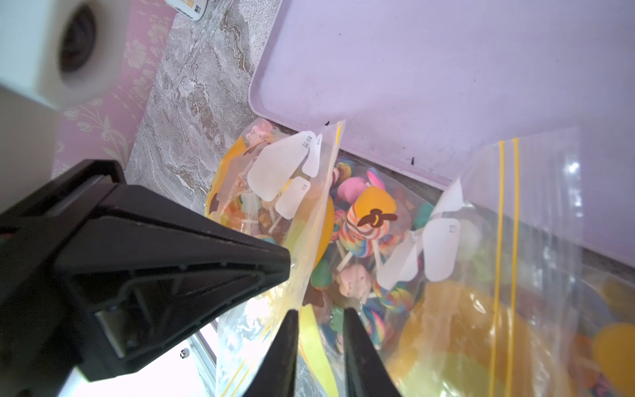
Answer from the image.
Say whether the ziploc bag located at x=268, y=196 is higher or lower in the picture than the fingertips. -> In the picture, the ziploc bag located at x=268, y=196 appears higher than the fingertips.
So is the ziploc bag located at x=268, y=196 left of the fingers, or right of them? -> For the ziploc bag located at x=268, y=196, it's left.
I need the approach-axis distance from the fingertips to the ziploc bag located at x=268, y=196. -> Looks like 7.6 centimetres.
